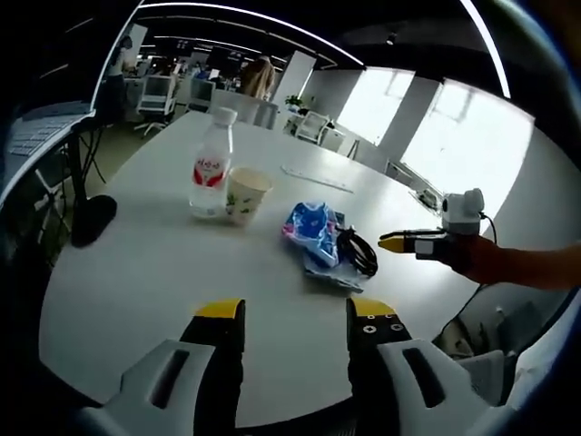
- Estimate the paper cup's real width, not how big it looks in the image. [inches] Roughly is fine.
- about 2 inches
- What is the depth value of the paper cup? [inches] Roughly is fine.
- about 11 inches
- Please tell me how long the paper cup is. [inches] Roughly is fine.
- about 4 inches
